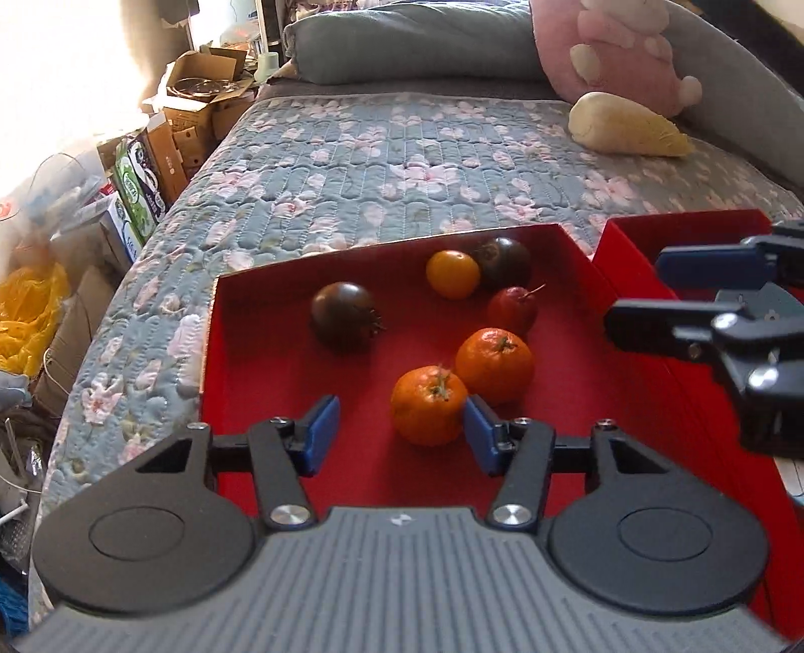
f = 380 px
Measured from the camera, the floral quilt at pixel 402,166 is 0.360 m away.
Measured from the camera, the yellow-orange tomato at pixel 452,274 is 0.227 m away.
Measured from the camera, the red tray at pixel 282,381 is 0.199 m away.
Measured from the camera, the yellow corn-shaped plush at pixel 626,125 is 0.367 m away.
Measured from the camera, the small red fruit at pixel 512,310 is 0.207 m away.
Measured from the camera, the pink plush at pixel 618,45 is 0.411 m away.
